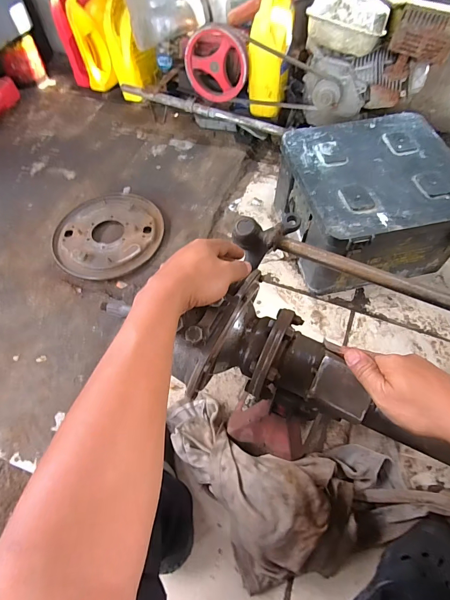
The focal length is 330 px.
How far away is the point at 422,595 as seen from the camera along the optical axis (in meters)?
0.40

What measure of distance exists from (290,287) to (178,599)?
66.4 centimetres

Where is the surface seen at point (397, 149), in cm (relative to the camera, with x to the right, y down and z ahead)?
(40.5, -35.4, 78.5)

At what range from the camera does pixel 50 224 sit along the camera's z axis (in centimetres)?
94.5

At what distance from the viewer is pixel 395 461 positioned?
645 millimetres

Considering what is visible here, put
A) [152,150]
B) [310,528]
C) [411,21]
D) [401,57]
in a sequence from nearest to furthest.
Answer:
1. [310,528]
2. [411,21]
3. [401,57]
4. [152,150]

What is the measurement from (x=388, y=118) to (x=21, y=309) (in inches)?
40.37

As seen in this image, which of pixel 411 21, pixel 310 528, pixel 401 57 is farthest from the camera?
pixel 401 57

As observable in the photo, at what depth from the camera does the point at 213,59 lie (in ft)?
2.98

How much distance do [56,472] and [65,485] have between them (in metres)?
0.01

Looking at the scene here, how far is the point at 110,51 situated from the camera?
1073 millimetres

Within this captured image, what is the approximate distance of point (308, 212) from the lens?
2.513 feet

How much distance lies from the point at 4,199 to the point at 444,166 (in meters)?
1.18

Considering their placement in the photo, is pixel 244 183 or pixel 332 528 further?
pixel 244 183

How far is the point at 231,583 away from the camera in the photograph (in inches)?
21.79

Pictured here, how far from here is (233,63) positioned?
93.3 cm

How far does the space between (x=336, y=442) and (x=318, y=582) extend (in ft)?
0.75

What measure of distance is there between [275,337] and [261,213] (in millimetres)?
658

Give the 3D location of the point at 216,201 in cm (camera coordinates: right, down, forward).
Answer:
(-2.4, -29.0, 98.0)

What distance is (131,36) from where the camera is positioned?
1.04 metres

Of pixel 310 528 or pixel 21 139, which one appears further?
pixel 21 139

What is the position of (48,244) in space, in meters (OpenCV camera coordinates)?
(-0.478, -0.149, 0.903)

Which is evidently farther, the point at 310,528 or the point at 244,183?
the point at 244,183
